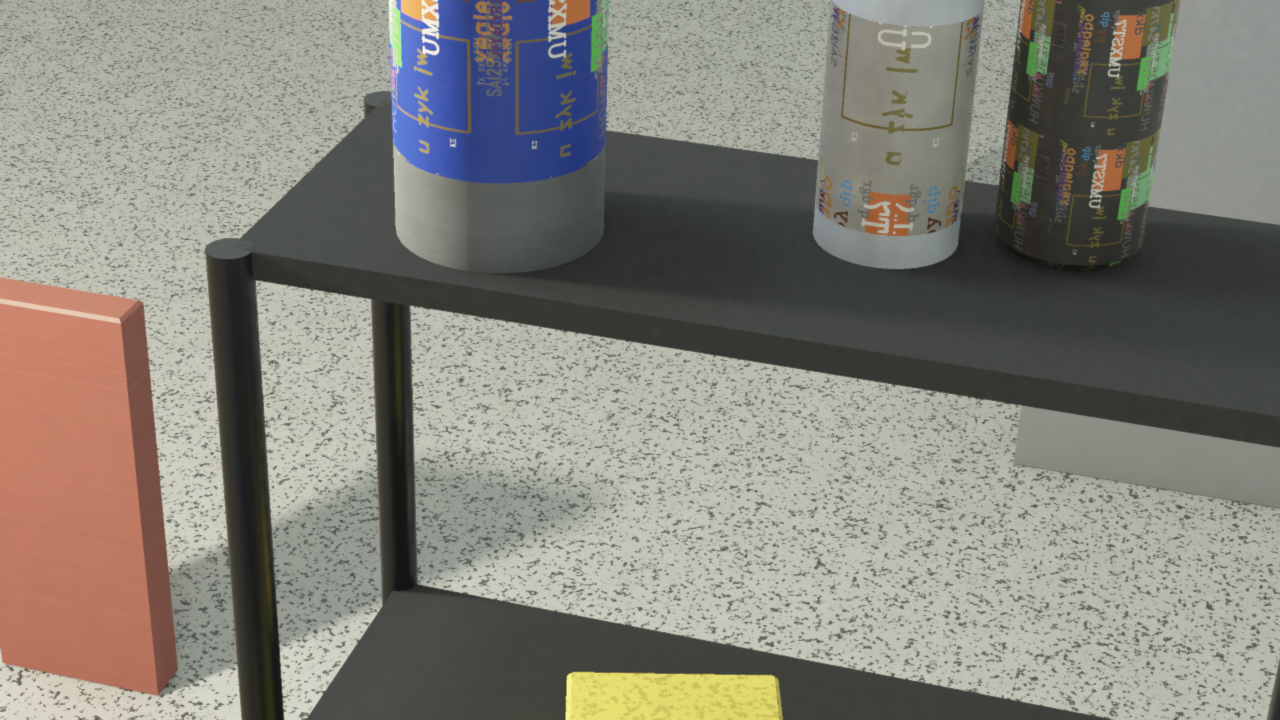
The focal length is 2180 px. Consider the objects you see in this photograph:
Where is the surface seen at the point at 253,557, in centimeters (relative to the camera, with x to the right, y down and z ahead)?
(-17.1, 8.7, 96.2)

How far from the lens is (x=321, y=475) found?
3219 mm

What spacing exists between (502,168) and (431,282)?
56 mm

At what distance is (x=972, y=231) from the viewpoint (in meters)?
0.93

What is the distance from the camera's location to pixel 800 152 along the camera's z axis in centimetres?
429.9

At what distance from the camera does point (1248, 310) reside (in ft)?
2.87

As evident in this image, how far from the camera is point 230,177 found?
4.12 m

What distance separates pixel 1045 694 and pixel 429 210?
2.08 m

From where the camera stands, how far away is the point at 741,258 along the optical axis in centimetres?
90.3

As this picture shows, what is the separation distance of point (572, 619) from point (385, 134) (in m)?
0.29

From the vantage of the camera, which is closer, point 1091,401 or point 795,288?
point 1091,401

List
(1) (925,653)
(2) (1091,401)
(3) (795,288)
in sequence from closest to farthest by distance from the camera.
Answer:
(2) (1091,401), (3) (795,288), (1) (925,653)

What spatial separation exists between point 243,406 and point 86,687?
1.96m

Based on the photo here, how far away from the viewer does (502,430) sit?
3345mm

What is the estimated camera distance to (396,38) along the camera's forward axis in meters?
0.86

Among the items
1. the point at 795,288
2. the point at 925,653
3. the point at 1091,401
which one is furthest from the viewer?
the point at 925,653

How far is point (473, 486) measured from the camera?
3.21 metres

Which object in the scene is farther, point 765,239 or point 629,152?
point 629,152

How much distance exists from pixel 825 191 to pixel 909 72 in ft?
0.23

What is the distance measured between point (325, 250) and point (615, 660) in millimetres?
321

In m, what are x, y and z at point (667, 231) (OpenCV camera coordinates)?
(0.012, -0.054, 0.924)

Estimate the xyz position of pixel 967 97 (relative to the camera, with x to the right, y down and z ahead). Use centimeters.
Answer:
(13.2, -10.5, 87.6)
